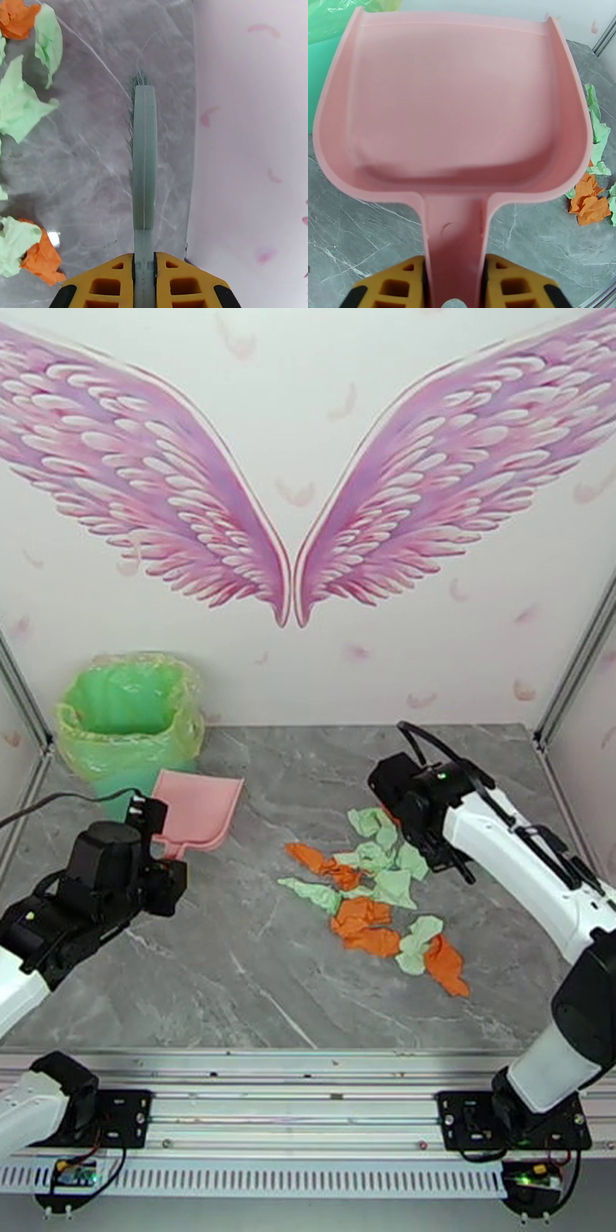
Query: How far apart, point to point, are point (77, 123) and the teal hand brush at (144, 152)?
Result: 20.6 centimeters
Query: Looking at this photo, what's the depth of the teal hand brush at (144, 152)?
Result: 8.0 centimeters
Query: Tell me the distance from the viewpoint to point (88, 232).
Result: 28.0 centimeters
Query: Not the pixel distance, the real one: how far is point (136, 17) from point (245, 38)?
Result: 23.8 centimeters
Query: Please give distance of point (242, 157) from point (97, 274).
Result: 39.6 centimeters
